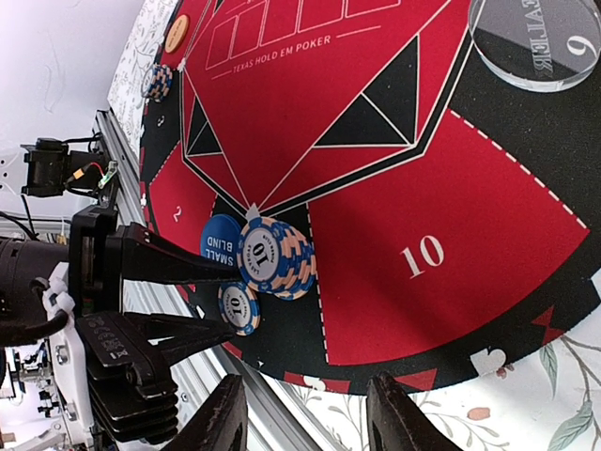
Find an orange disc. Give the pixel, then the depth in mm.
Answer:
(176,33), 303 mm

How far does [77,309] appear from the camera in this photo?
0.13m

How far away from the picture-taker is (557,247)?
0.09 meters

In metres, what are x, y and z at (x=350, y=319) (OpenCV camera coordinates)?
(0.024, 0.048, 0.152)

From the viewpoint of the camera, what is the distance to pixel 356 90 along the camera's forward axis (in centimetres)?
15.4

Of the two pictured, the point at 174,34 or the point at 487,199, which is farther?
the point at 174,34

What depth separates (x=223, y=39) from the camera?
0.24m

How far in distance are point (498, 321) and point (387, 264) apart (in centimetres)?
5.6

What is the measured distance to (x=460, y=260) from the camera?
11.9 cm

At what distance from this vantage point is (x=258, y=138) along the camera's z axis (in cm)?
20.2

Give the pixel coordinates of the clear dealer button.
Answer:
(535,42)

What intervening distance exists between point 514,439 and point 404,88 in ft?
0.55

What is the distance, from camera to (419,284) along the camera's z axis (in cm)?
13.0

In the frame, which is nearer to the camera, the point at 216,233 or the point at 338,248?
the point at 338,248

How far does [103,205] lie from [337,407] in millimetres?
441

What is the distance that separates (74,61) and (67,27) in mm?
76

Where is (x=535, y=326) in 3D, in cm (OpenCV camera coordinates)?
(9.0, 4.0, 9.6)

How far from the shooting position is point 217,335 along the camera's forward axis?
0.19 meters

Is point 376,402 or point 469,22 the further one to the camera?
point 469,22
